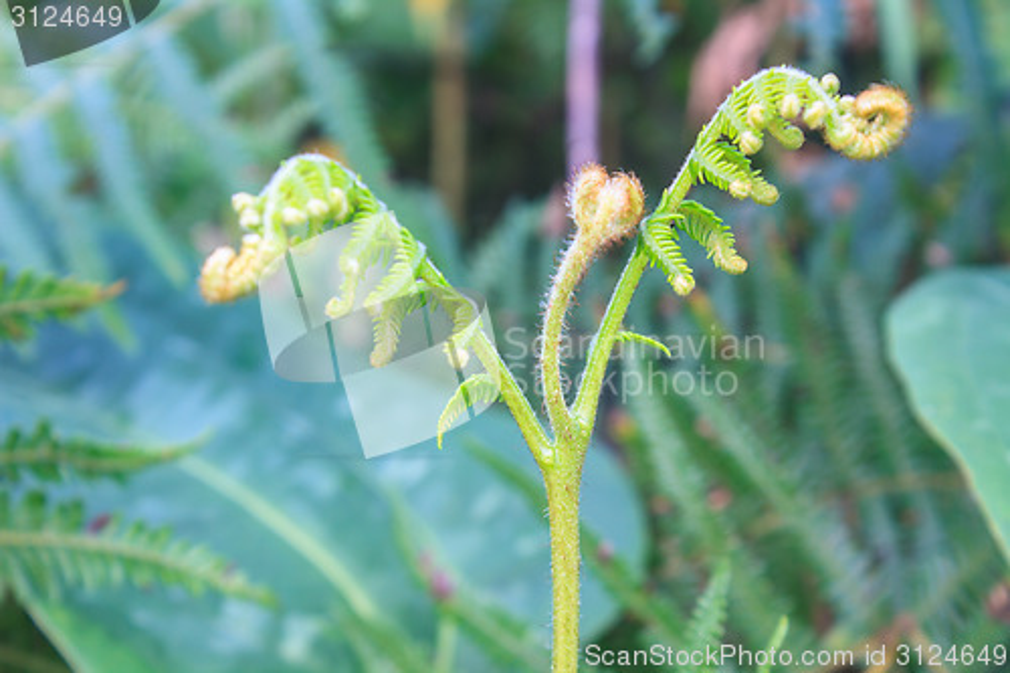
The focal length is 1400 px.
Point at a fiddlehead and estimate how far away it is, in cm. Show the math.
Position in the image: (370, 245)
Edges: (237, 197), (544, 439)
Span in pixels = √((544 − 237)² + (439 − 197)²) = 391 px
Physical span ≈ 5.7 cm
Depth = focal length × physical span / span in pixels = 1400 × 5.7 / 391 = 20.4 cm
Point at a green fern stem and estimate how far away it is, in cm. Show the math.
Position in the image: (619, 314)
Edges: (576, 417), (685, 162)
Span in pixels = √((685 − 576)² + (417 − 162)²) = 277 px
Physical span ≈ 4.2 cm
Depth = focal length × physical span / span in pixels = 1400 × 4.2 / 277 = 21.2 cm
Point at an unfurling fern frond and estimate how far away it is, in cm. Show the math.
Position in the image: (746, 138)
Edges: (643, 243), (879, 85)
Span in pixels = √((879 − 643)² + (243 − 85)²) = 284 px
Physical span ≈ 4.3 cm
Depth = focal length × physical span / span in pixels = 1400 × 4.3 / 284 = 21.2 cm
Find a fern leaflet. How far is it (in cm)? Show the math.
Position in the image: (467, 399)
Edges: (439, 427), (491, 376)
Span in pixels = √((491 − 439)² + (427 − 376)²) = 73 px
Physical span ≈ 1.1 cm
Depth = focal length × physical span / span in pixels = 1400 × 1.1 / 73 = 21.1 cm
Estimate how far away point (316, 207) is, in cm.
19.9
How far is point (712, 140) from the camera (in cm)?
21.1
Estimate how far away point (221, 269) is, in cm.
20.5
